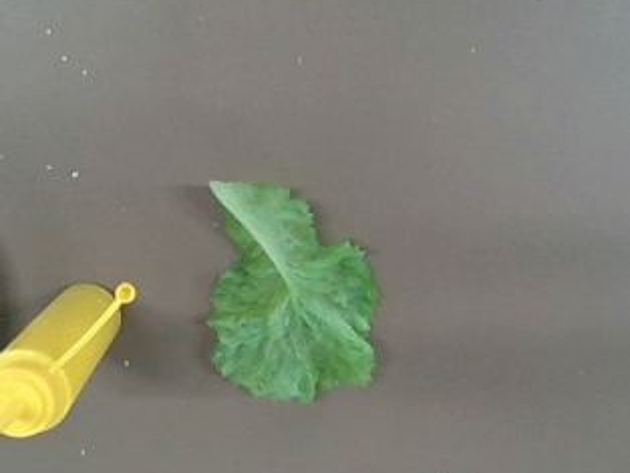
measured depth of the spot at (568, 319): 21.8 inches
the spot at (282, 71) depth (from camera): 20.1 inches
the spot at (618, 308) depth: 21.9 inches
